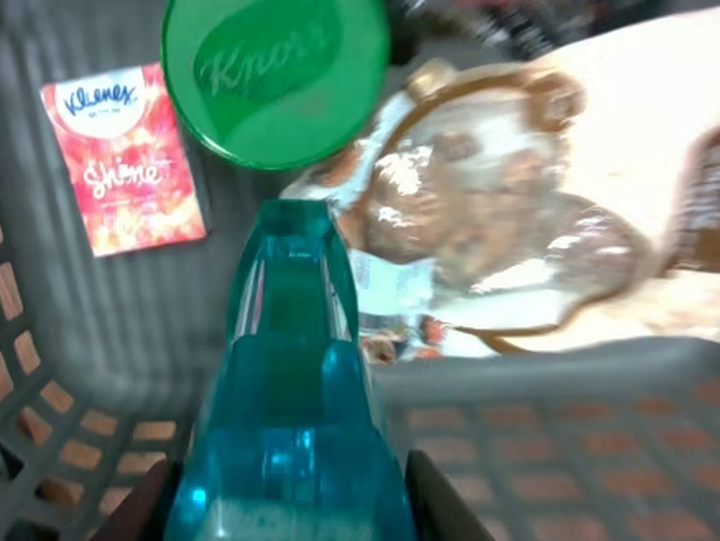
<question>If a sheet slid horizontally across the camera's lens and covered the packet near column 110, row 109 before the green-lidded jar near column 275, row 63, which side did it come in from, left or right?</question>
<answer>left</answer>
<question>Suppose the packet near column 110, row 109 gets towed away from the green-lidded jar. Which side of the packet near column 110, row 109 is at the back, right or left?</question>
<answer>right</answer>
